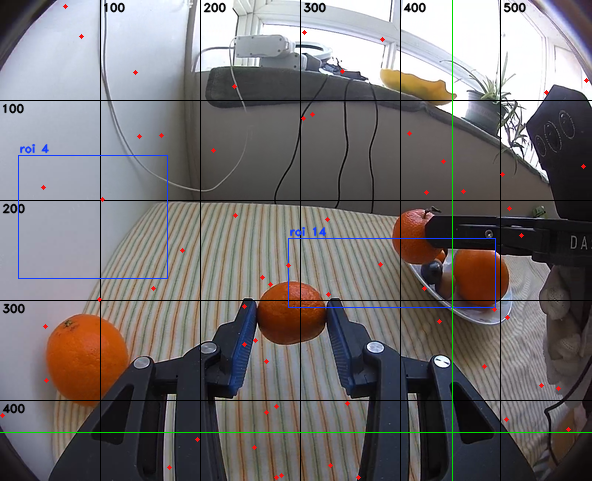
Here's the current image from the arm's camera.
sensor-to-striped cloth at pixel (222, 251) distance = 0.23 m
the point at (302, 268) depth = 0.23 m
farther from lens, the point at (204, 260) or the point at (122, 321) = the point at (204, 260)
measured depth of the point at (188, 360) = 0.07 m
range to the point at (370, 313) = 0.19 m
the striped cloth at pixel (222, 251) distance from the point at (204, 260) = 0.02 m
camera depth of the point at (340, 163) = 0.42 m
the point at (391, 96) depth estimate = 0.34 m
